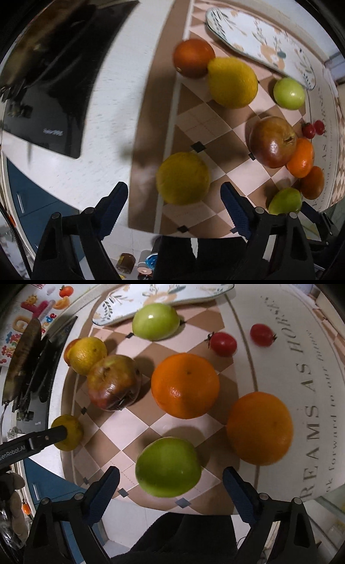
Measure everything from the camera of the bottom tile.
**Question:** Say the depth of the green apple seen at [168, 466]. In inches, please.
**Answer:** 3.9 inches.

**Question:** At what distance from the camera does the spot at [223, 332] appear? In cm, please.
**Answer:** 11.9 centimetres.

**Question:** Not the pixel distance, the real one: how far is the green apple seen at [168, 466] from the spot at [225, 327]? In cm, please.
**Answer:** 18.6 centimetres.

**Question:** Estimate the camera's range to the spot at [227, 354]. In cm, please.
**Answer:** 12.8 centimetres.

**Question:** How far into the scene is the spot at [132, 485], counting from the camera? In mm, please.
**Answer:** 159 millimetres.

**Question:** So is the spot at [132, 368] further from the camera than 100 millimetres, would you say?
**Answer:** Yep.

